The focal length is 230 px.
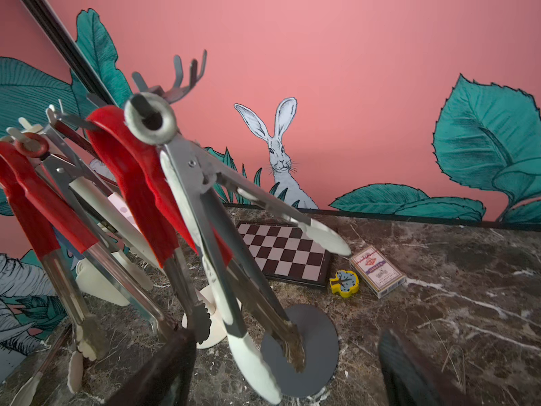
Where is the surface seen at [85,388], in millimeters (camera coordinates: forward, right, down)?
(477, -377, 352)

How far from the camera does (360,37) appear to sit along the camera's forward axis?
39.0 cm

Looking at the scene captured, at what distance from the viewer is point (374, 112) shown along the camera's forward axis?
44.9 centimetres

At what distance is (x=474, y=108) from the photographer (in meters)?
0.37

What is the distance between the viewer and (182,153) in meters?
0.14

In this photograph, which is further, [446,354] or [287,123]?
[287,123]

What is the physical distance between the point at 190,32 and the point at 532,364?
79.8cm

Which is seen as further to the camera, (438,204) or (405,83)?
(438,204)

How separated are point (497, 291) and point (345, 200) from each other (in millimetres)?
339

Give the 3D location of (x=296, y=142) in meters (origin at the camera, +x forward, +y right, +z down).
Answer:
(0.569, 0.066, -0.139)

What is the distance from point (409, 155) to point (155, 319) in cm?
52.8

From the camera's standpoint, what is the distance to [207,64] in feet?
1.80

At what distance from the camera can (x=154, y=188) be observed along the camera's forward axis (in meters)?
0.15

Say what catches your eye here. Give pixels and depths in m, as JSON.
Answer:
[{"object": "card box", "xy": [377, 270], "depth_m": 0.429}, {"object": "yellow toy", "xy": [344, 283], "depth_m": 0.437}]

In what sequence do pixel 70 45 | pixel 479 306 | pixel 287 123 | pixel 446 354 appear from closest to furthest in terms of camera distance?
pixel 446 354, pixel 479 306, pixel 287 123, pixel 70 45

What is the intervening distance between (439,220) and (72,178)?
2.118 feet

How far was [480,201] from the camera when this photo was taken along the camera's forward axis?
0.45 m

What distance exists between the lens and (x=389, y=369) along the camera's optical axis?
3.14 inches
